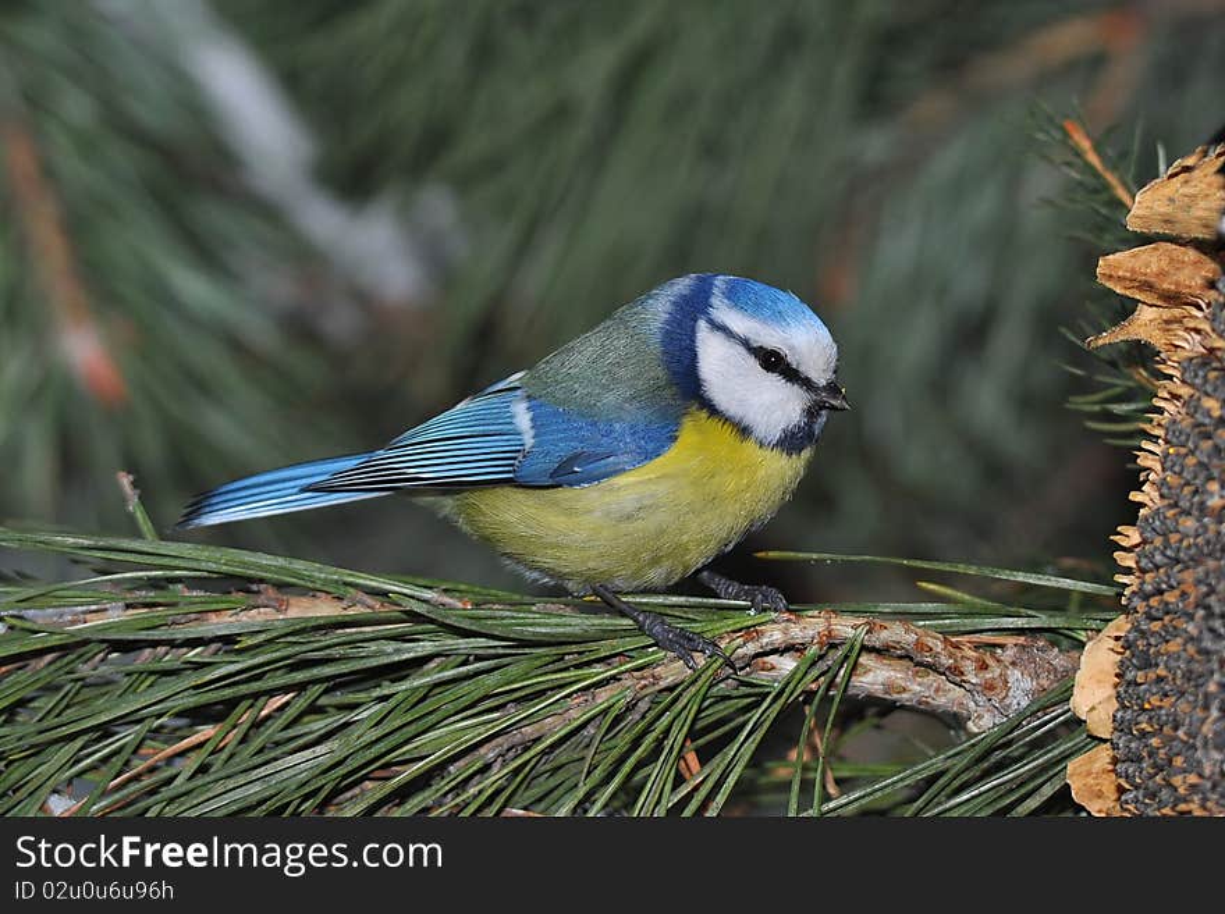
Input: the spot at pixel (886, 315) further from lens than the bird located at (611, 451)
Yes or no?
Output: Yes
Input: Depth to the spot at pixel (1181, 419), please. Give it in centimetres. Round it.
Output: 22
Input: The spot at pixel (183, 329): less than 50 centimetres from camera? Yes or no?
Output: Yes
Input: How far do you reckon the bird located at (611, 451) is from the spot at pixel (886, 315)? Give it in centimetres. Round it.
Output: 8
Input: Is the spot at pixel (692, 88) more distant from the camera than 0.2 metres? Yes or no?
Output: Yes
